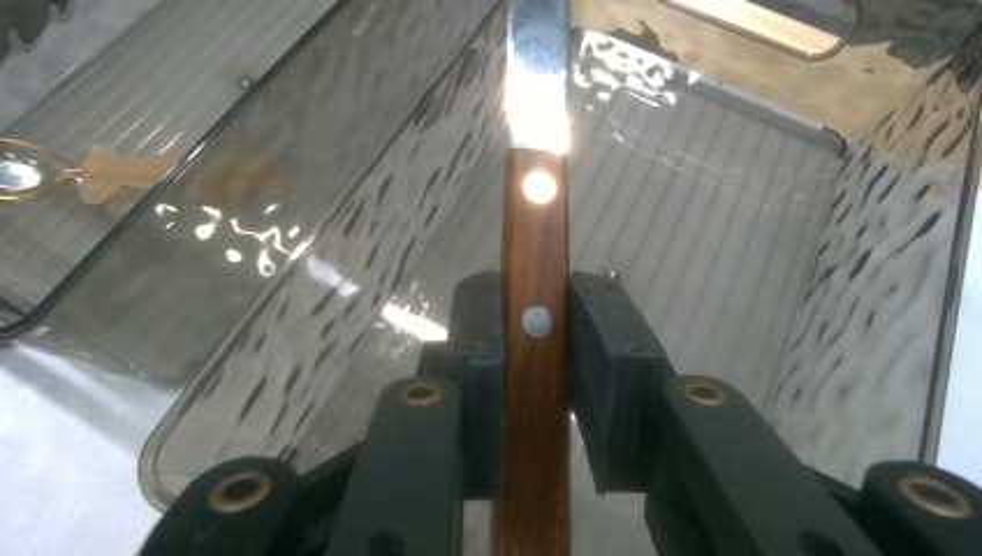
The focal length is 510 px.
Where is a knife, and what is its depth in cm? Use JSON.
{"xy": [533, 218], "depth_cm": 8.6}
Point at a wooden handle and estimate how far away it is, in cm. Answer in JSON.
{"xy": [533, 383], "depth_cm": 8.5}
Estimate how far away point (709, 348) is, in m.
0.20
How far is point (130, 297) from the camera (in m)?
0.14
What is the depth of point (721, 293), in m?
0.21
